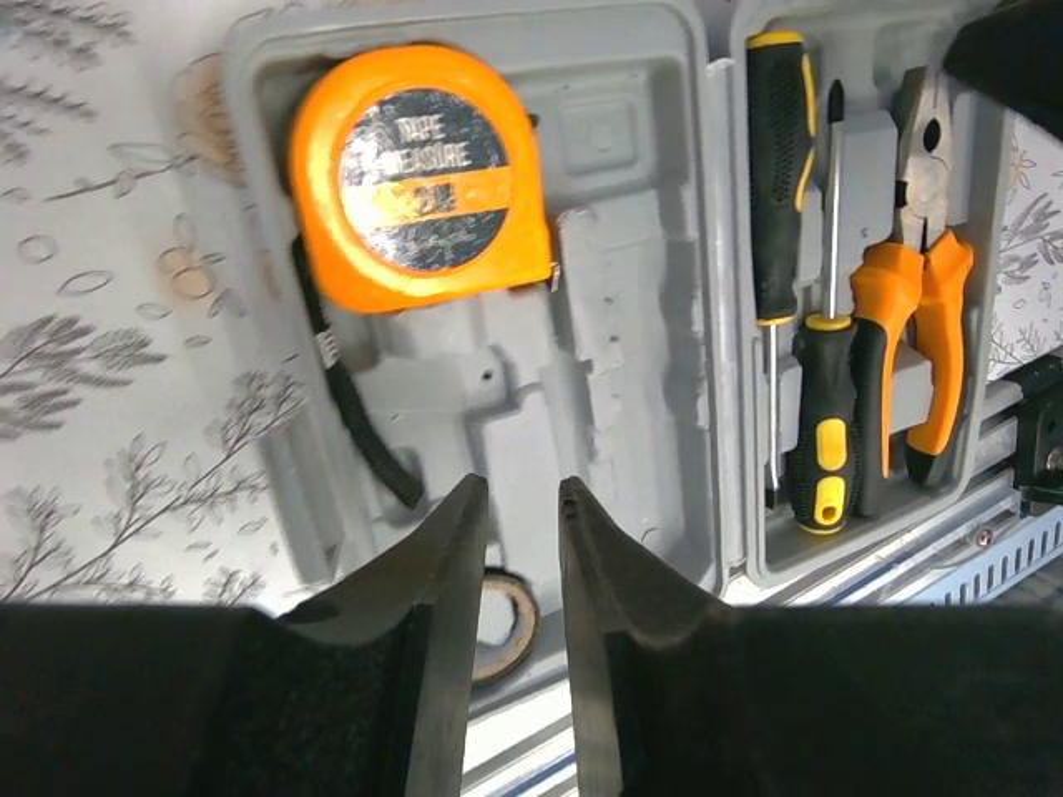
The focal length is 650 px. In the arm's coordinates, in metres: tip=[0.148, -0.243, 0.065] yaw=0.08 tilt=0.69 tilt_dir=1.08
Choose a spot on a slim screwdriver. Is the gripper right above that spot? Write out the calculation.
Slim screwdriver: pixel (781, 92)
Spot straight below the gripper: (461, 429)
Gap right in the image ≈ 0.091 m
Gap up in the image ≈ 0.093 m
Image right, in the arm's axes = (cos(yaw), sin(yaw)) = (cos(0.08), sin(0.08)) = (0.997, 0.080)
Image up, in the arm's axes = (-sin(yaw), cos(yaw)) = (-0.080, 0.997)
Move = gap right × image right + gap up × image up = 0.091 × (0.997, 0.080) + 0.093 × (-0.080, 0.997) = (0.083, 0.100) m
Target = tip + move = (0.148, -0.243) + (0.083, 0.100) = (0.231, -0.143) m
Length of the move = √(0.083² + 0.100²) = 0.130 m
Lined up (within 0.02 m)? 0.130 ≥ 0.02, so no
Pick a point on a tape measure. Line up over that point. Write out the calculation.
Tape measure: pixel (416, 156)
Spot straight below the gripper: (461, 429)
Gap right in the image ≈ -0.013 m
Gap up in the image ≈ 0.072 m
Image right, in the arm's axes = (cos(yaw), sin(yaw)) = (cos(0.08), sin(0.08)) = (0.997, 0.080)
Image up, in the arm's axes = (-sin(yaw), cos(yaw)) = (-0.080, 0.997)
Move = gap right × image right + gap up × image up = -0.013 × (0.997, 0.080) + 0.072 × (-0.080, 0.997) = (-0.019, 0.071) m
Target = tip + move = (0.148, -0.243) + (-0.019, 0.071) = (0.129, -0.172) m
Length of the move = √((-0.019)² + 0.071²) = 0.073 m
Lined up before moving (within 0.02 m)? 0.073 ≥ 0.02, so no
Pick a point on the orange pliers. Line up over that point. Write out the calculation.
Orange pliers: pixel (909, 278)
Spot straight below the gripper: (461, 429)
Gap right in the image ≈ 0.158 m
Gap up in the image ≈ 0.039 m
Image right, in the arm's axes = (cos(yaw), sin(yaw)) = (cos(0.08), sin(0.08)) = (0.997, 0.080)
Image up, in the arm's axes = (-sin(yaw), cos(yaw)) = (-0.080, 0.997)
Move = gap right × image right + gap up × image up = 0.158 × (0.997, 0.080) + 0.039 × (-0.080, 0.997) = (0.154, 0.052) m
Target = tip + move = (0.148, -0.243) + (0.154, 0.052) = (0.302, -0.191) m
Length of the move = √(0.154² + 0.052²) = 0.163 m
Lined up before moving (within 0.02 m)? 0.163 ≥ 0.02, so no
